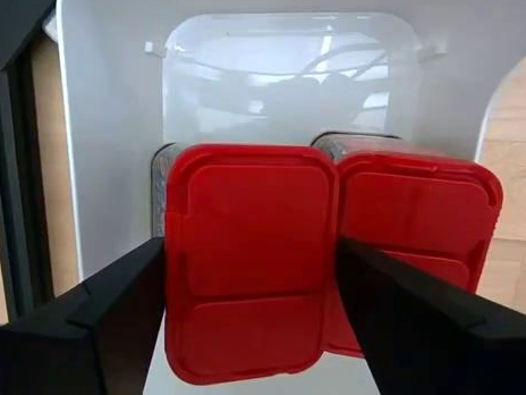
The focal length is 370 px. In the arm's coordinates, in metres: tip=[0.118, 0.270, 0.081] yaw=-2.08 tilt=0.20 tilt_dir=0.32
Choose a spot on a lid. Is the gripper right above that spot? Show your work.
Lid: at (251, 192)
Spot straight below the gripper: (248, 258)
Gap right in the image ≈ 0.001 m
Gap up in the image ≈ 0.023 m
Image right, in the arm's axes = (cos(yaw), sin(yaw)) = (cos(-2.08), sin(-2.08)) = (-0.487, -0.873)
Image up, in the arm's axes = (-sin(yaw), cos(yaw)) = (0.873, -0.487)
Move = gap right × image right + gap up × image up = 0.001 × (-0.487, -0.873) + 0.023 × (0.873, -0.487) = (0.020, -0.012) m
Goal = tip + move = (0.118, 0.270) + (0.020, -0.012) = (0.138, 0.258) m
Length of the move = √(0.020² + (-0.012)²) = 0.023 m
Lined up (within 0.02 m)? 0.023 ≥ 0.02, so no
